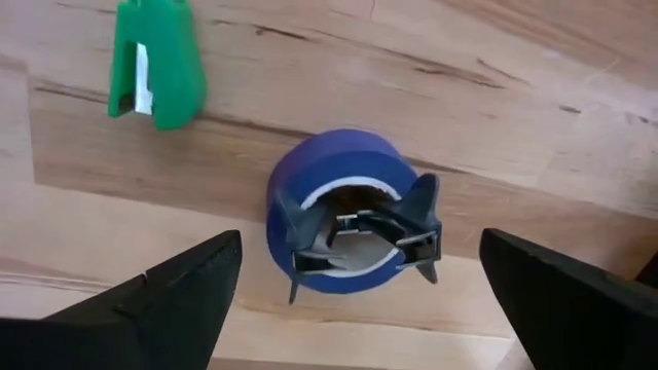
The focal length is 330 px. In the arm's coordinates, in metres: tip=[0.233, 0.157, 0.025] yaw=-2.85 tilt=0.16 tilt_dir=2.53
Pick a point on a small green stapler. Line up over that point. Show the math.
Small green stapler: pixel (155, 62)
Spot straight below the gripper: (367, 235)
Error right in the image: about -0.062 m
Error up in the image: about 0.054 m
Image right, in the arm's axes = (cos(yaw), sin(yaw)) = (cos(-2.85), sin(-2.85)) = (-0.958, -0.287)
Image up, in the arm's axes = (-sin(yaw), cos(yaw)) = (0.287, -0.958)
Move = error right * image right + error up * image up = -0.062 * (-0.958, -0.287) + 0.054 * (0.287, -0.958) = (0.075, -0.034) m
Goal = tip + move = (0.233, 0.157) + (0.075, -0.034) = (0.308, 0.123) m
Length of the move = sqrt(0.075^2 + (-0.034)^2) = 0.082 m
Already lined up (within 0.02 m)? 0.082 >= 0.02, so no
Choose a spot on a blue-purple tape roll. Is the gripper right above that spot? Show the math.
Blue-purple tape roll: pixel (344, 156)
Spot straight below the gripper: (367, 235)
Error right in the image: about -0.007 m
Error up in the image: about 0.024 m
Image right, in the arm's axes = (cos(yaw), sin(yaw)) = (cos(-2.85), sin(-2.85)) = (-0.958, -0.287)
Image up, in the arm's axes = (-sin(yaw), cos(yaw)) = (0.287, -0.958)
Move = error right * image right + error up * image up = -0.007 * (-0.958, -0.287) + 0.024 * (0.287, -0.958) = (0.014, -0.021) m
Goal = tip + move = (0.233, 0.157) + (0.014, -0.021) = (0.247, 0.136) m
Length of the move = sqrt(0.014^2 + (-0.021)^2) = 0.025 m
Lined up (within 0.02 m)? 0.025 >= 0.02, so no
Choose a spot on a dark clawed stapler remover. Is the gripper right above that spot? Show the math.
Dark clawed stapler remover: pixel (415, 206)
Spot straight below the gripper: (367, 235)
Error right in the image: about 0.015 m
Error up in the image: about 0.011 m
Image right, in the arm's axes = (cos(yaw), sin(yaw)) = (cos(-2.85), sin(-2.85)) = (-0.958, -0.287)
Image up, in the arm's axes = (-sin(yaw), cos(yaw)) = (0.287, -0.958)
Move = error right * image right + error up * image up = 0.015 * (-0.958, -0.287) + 0.011 * (0.287, -0.958) = (-0.011, -0.015) m
Goal = tip + move = (0.233, 0.157) + (-0.011, -0.015) = (0.222, 0.142) m
Length of the move = sqrt((-0.011)^2 + (-0.015)^2) = 0.019 m
Lined up (within 0.02 m)? 0.019 < 0.02, so yes
